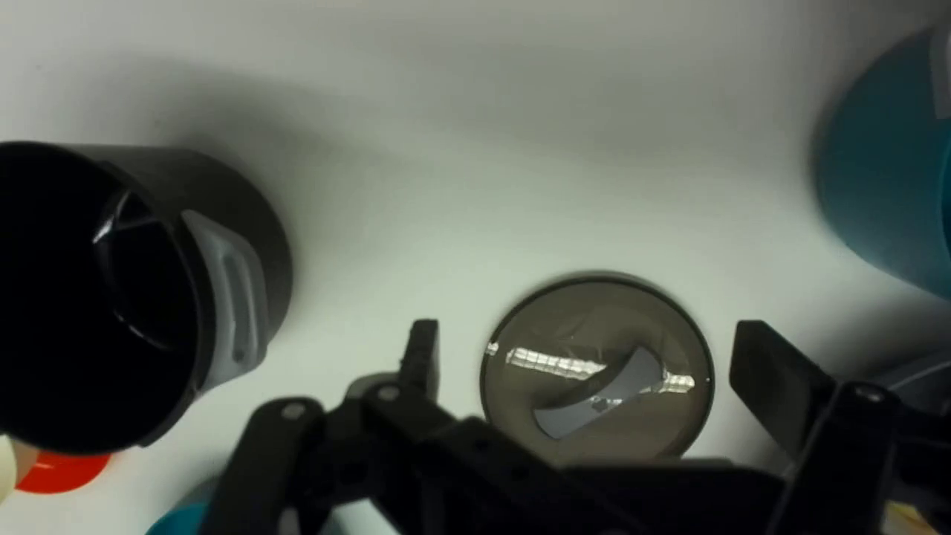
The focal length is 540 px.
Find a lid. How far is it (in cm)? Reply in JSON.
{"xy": [599, 368], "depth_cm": 26.2}
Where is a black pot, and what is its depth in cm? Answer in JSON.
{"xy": [146, 262], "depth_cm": 26.4}
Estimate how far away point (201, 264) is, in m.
0.178
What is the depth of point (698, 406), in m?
0.265
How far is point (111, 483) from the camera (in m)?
0.307
